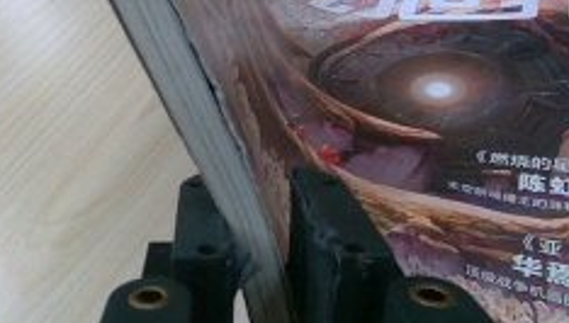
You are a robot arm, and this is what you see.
Of the two, the spot at pixel (30, 1) and the spot at pixel (100, 134), which is closest to the camera? Answer: spot at pixel (100, 134)
ok so the spot at pixel (443, 42) and the spot at pixel (453, 241), which one is further away from the camera in this shot Answer: spot at pixel (443, 42)
Determine whether the spot at pixel (310, 125) is positioned at a distance of less than 9.7 cm from the camera. Answer: no
What's the range from the camera to the spot at pixel (434, 144)? (in centimeters) Number only. Answer: 20.0
Compute the depth of the spot at pixel (91, 258) in camera coordinates. (in centimeters) Number only. Answer: 20.2
How far from the spot at pixel (30, 1) is the spot at pixel (310, 125)? (in centimeters) Number only. Answer: 28.2
Checking: how far is the spot at pixel (100, 134) from the spot at pixel (91, 258)? (in centimeters) Number only. Answer: 7.6
